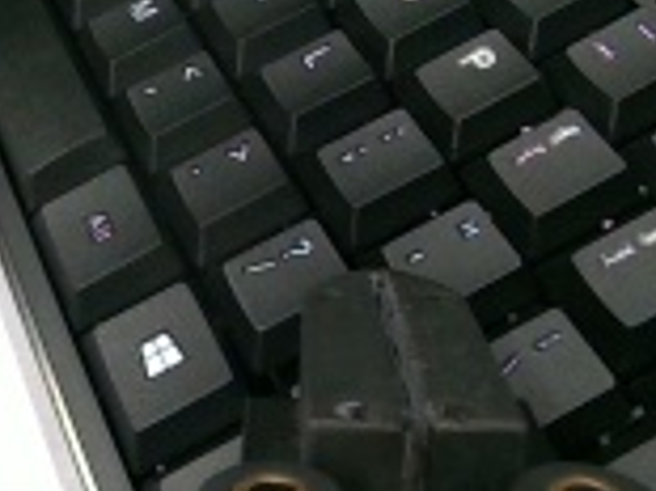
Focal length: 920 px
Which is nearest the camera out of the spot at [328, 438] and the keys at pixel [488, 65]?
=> Closer: the spot at [328, 438]
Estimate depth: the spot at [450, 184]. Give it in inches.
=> Around 5 inches.
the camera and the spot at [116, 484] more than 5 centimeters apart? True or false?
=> True
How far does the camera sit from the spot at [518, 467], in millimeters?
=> It's about 71 millimeters away.
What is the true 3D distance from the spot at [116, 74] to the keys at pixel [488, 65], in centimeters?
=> That's roughly 6 centimeters.
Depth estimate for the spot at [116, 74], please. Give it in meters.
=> The camera is 0.15 meters from the spot at [116, 74].
